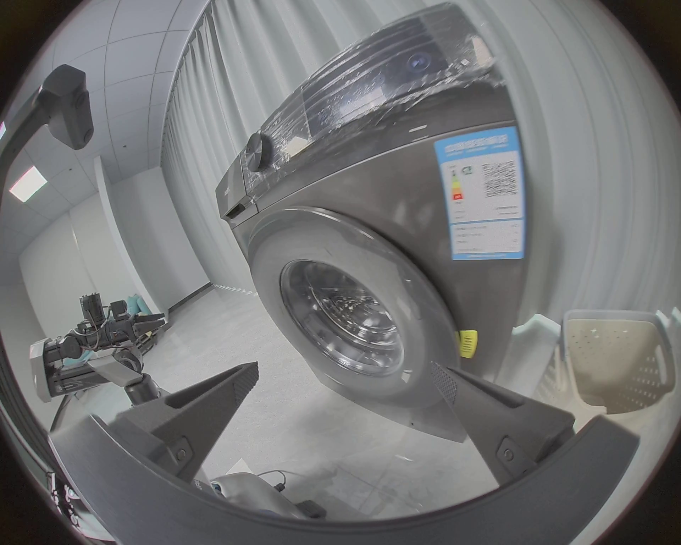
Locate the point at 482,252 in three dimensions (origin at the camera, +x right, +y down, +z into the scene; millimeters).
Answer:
(129, -18, 142)

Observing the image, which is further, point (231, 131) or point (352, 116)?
point (231, 131)

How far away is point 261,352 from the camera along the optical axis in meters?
1.075

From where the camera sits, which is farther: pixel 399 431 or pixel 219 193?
pixel 399 431

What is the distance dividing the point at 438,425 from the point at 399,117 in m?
0.603

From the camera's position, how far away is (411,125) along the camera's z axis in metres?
0.120

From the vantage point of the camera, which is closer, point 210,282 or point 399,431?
point 399,431

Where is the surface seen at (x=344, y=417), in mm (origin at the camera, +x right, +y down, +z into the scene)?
(13, 533, 571)

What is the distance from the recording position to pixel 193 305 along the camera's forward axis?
267.0 centimetres

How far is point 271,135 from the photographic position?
0.209 metres

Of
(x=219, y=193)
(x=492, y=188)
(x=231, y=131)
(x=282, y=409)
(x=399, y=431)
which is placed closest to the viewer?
(x=492, y=188)

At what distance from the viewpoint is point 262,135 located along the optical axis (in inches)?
8.34

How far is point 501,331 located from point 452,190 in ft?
0.536

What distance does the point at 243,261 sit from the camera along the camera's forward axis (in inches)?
70.68

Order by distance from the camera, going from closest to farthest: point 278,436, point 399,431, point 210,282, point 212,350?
point 399,431
point 278,436
point 212,350
point 210,282

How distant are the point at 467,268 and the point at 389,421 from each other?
61.9 cm

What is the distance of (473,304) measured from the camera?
0.172 metres

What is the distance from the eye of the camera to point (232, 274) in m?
2.185

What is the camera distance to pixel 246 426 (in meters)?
0.606

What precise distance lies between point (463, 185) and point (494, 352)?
20.1cm

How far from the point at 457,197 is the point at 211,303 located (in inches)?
119.36

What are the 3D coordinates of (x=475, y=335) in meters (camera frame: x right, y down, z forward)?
(0.161, 0.075, 0.185)

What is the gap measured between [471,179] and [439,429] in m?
0.569
